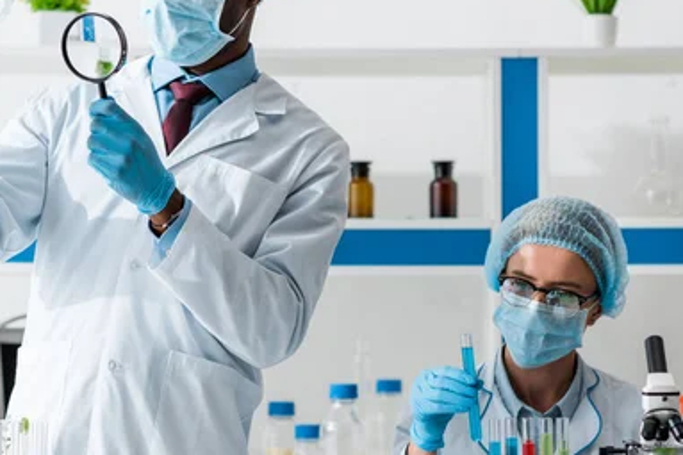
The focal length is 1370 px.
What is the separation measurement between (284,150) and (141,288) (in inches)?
11.8

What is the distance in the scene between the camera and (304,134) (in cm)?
208

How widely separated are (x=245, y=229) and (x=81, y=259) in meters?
0.24

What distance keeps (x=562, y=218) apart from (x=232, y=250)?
63 centimetres

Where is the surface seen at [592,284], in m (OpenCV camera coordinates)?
(0.41, 0.09, 2.22)

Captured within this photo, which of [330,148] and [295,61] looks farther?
[295,61]

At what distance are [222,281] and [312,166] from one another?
32 centimetres

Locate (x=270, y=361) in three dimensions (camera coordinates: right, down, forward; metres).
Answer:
(-0.10, 0.19, 1.92)

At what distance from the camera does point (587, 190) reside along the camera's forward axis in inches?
140

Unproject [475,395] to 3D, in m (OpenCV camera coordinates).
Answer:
(0.18, 0.22, 1.84)

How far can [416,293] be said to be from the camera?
3.54m

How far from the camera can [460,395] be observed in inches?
72.6

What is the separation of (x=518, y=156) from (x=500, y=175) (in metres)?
0.06

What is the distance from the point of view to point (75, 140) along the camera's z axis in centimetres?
205

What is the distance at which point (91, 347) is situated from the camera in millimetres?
1949

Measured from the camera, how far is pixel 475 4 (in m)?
3.56

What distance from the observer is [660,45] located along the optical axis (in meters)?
3.30

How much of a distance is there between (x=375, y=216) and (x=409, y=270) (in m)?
0.27

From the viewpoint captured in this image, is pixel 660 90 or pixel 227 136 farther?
pixel 660 90

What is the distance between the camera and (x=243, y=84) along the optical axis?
2.14 metres
